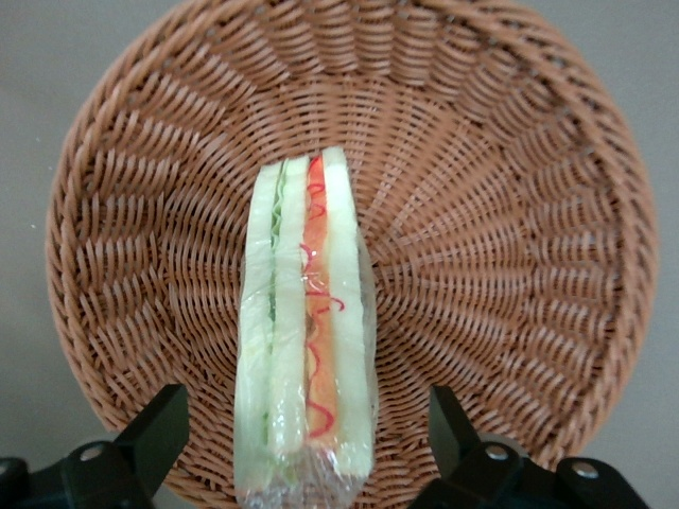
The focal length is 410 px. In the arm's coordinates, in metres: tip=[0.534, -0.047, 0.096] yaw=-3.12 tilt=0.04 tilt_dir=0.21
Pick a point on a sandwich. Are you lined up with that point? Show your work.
Sandwich: pixel (306, 318)
Where the gripper would land: (311, 391)
Error right in the image ≈ -0.001 m
Error up in the image ≈ 0.031 m
Image right, in the arm's axes = (cos(yaw), sin(yaw)) = (cos(-3.12), sin(-3.12)) = (-1.000, -0.022)
Image up, in the arm's axes = (-sin(yaw), cos(yaw)) = (0.022, -1.000)
Move = error right × image right + error up × image up = -0.001 × (-1.000, -0.022) + 0.031 × (0.022, -1.000) = (0.002, -0.031) m
Target = tip + move = (0.534, -0.047) + (0.002, -0.031) = (0.536, -0.078) m
Distance to move = √(0.002² + (-0.031)²) = 0.031 m
Lined up (within 0.02 m)? 0.031 ≥ 0.02, so no
